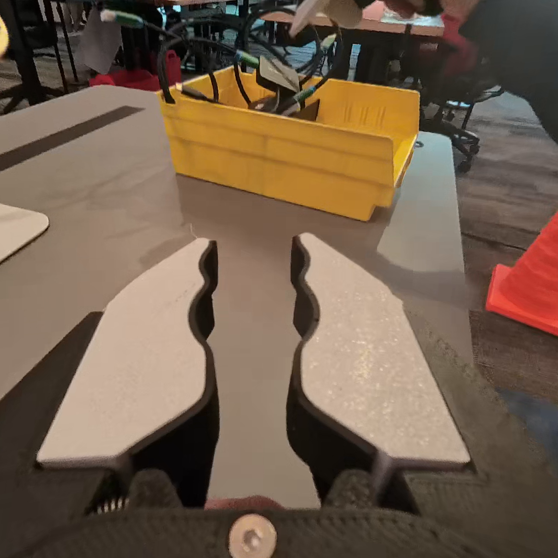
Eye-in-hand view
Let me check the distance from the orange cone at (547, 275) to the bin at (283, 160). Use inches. Roughly 49.0 in.
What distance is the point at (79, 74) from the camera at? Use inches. Roughly 142.7 in.
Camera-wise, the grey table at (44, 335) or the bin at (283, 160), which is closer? The grey table.
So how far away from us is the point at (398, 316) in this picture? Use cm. Roughly 9.3 cm.
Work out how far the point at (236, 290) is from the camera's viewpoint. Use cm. Roughly 34.2 cm.
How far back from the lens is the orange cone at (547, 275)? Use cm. Roughly 132.1 cm.
